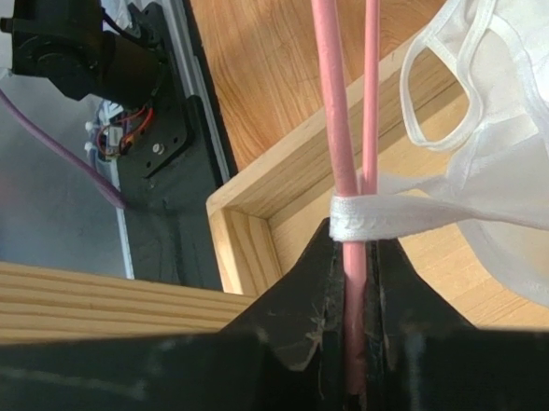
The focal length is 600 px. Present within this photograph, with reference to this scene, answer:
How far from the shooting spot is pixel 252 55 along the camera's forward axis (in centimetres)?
54.3

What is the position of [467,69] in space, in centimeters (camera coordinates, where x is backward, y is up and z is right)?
(-33.6, 8.0, 11.3)

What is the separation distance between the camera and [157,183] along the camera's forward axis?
585mm

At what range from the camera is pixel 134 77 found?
588 millimetres

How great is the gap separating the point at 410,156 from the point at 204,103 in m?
0.249

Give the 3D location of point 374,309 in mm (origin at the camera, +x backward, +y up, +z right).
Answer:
(-92, -16, 16)

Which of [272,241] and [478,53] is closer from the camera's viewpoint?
[478,53]

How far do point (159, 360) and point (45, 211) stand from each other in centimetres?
73.6

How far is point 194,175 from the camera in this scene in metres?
0.552

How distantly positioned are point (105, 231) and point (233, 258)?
0.827ft

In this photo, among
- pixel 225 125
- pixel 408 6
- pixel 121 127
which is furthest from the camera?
pixel 121 127

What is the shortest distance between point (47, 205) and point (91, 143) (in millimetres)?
98

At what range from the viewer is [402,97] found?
0.376 metres

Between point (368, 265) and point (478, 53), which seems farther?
point (478, 53)

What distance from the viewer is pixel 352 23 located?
465mm

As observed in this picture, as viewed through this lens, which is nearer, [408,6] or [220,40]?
[408,6]

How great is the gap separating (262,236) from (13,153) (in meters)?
0.496

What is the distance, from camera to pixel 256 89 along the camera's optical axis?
1.733ft

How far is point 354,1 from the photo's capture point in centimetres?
47.0

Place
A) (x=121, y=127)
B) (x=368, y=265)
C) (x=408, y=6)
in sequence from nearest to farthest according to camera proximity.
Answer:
(x=368, y=265)
(x=408, y=6)
(x=121, y=127)

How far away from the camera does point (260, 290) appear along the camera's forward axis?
1.387ft

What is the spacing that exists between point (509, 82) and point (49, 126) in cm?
61.5

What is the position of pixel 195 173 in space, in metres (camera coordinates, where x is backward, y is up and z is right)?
(-0.552, 0.029, -0.068)
